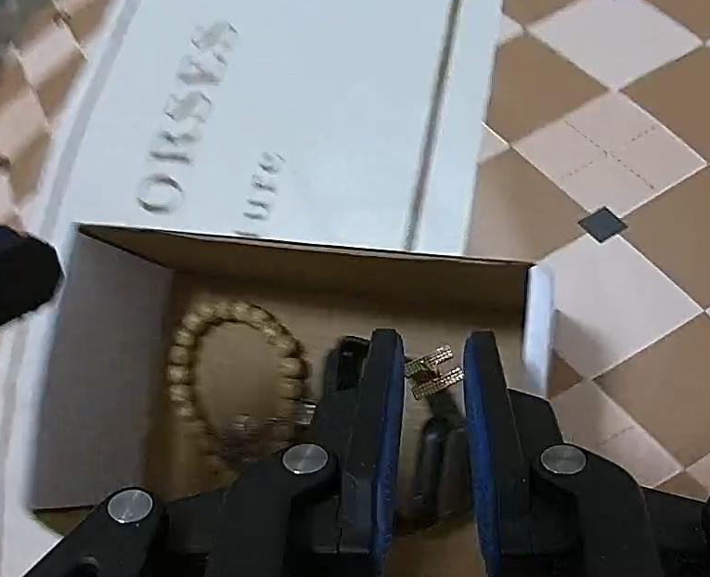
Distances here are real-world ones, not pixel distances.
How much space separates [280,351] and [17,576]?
0.25m

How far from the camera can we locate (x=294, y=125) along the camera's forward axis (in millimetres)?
265

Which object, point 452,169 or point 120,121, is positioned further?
point 120,121

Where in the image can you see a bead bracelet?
[238,370]

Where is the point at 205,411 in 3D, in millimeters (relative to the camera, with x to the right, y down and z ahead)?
(-67, 56, 248)

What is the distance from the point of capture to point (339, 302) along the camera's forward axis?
0.24m

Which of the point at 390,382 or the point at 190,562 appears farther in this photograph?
the point at 390,382

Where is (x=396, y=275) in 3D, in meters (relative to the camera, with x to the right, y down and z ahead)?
(0.013, -0.004, 0.182)

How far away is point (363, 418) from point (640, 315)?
0.479 ft

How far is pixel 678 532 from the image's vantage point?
66mm

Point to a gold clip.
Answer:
(434, 372)

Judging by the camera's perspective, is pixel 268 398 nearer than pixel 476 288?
No

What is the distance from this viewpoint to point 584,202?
0.690 feet

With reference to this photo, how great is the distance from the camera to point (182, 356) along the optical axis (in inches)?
9.91

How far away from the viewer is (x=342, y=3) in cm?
27.2

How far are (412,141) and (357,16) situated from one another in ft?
0.27

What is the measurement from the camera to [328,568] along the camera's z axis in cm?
7.3

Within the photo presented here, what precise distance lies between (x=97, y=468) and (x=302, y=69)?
214 millimetres

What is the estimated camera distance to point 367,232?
24.1cm
